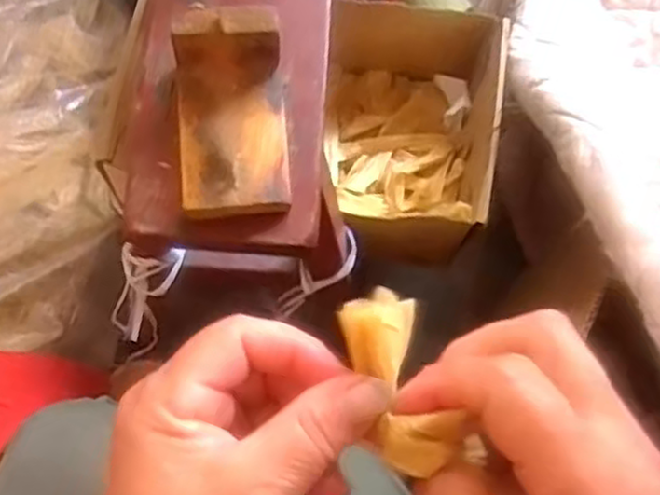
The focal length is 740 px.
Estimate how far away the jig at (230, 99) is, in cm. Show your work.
Endpoints: (224, 5), (235, 214)
Physical span ~ 11.9 cm
Span in the image = sqrt((235 - 224)**2 + (214 - 5)**2) = 209 px
Distance from the camera = focal length * physical span / span in the image = 740 * 11.9 / 209 = 42.1 cm
